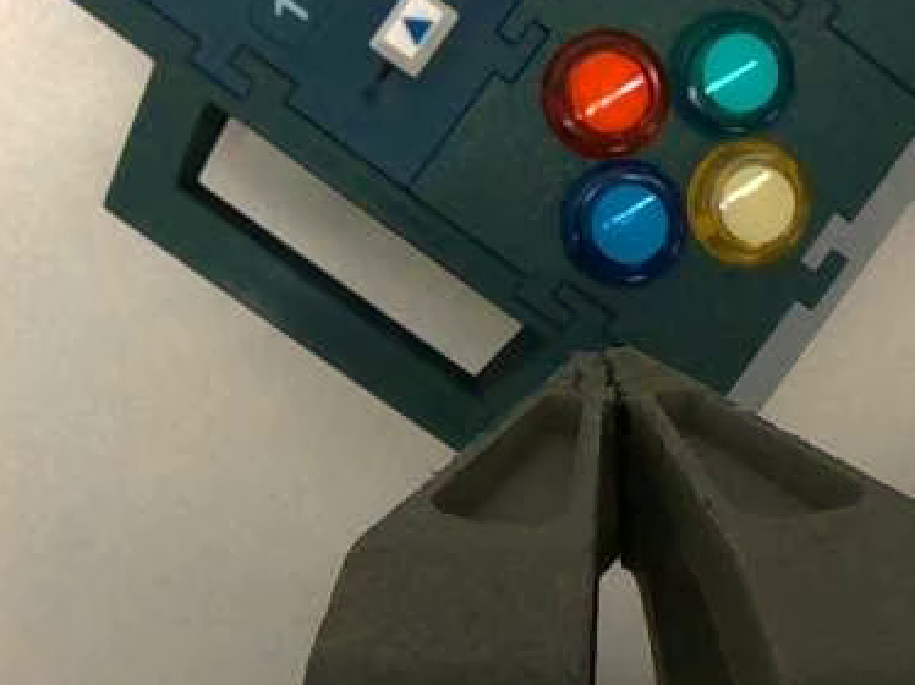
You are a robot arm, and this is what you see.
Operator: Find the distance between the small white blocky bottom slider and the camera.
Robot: 26.0 cm or so.
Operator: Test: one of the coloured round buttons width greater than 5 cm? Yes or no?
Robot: no
